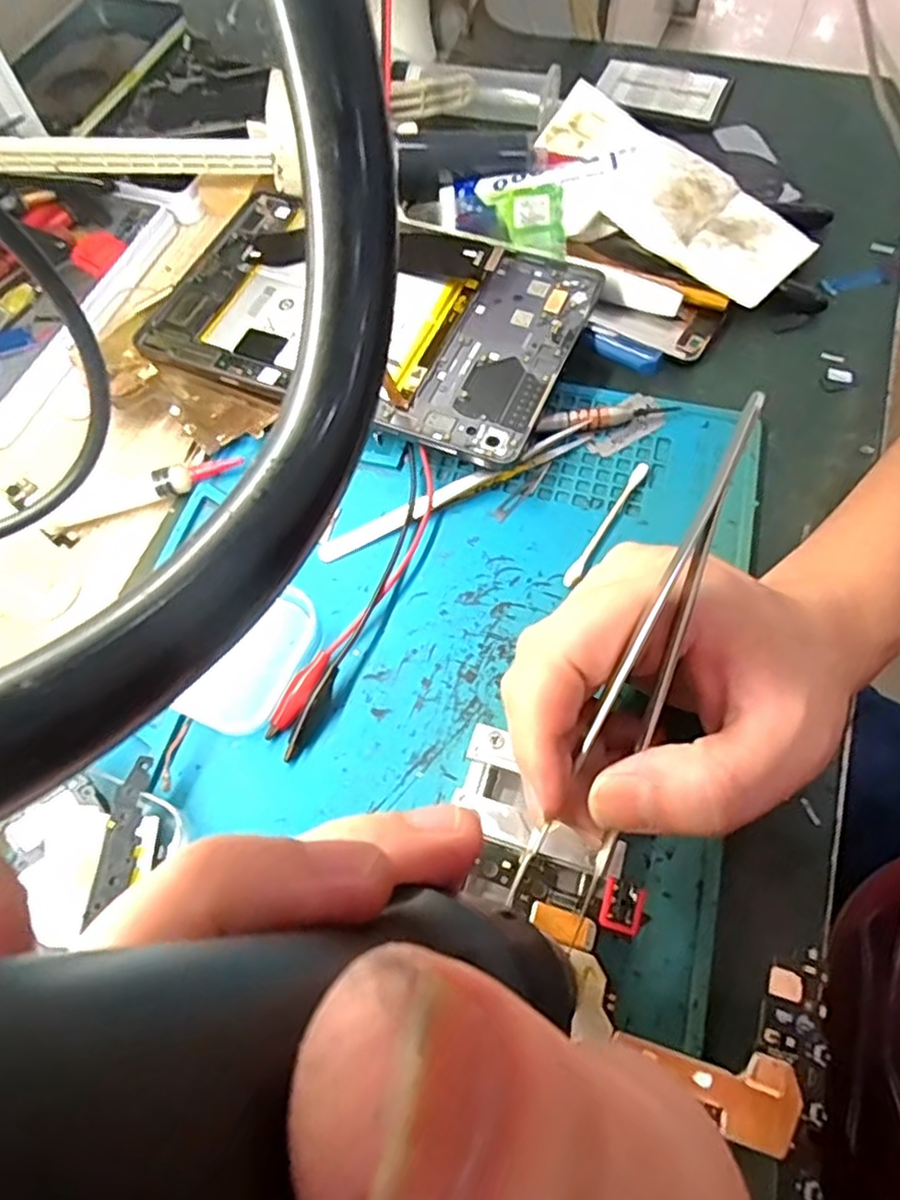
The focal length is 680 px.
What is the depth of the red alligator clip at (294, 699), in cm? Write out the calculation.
Edge pixels: (324, 650), (271, 739)
True size ≈ 4.1 cm
Apparent size = √((324 - 271)² + (739 - 650)²) = 104 px
Distance = focal length · true size / apparent size = 680 · 4.1 / 104 = 26.8 cm
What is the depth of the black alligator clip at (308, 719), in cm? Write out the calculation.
Edge pixels: (338, 668), (284, 762)
True size ≈ 4.2 cm
Apparent size = √((338 - 284)² + (762 - 668)²) = 108 px
Distance = focal length · true size / apparent size = 680 · 4.2 / 108 = 26.4 cm
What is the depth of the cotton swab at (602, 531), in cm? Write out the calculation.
Edge pixels: (647, 464), (565, 587)
True size ≈ 6.5 cm
Apparent size = √((647 - 565)² + (587 - 464)²) = 148 px
Distance = focal length · true size / apparent size = 680 · 6.5 / 148 = 29.9 cm
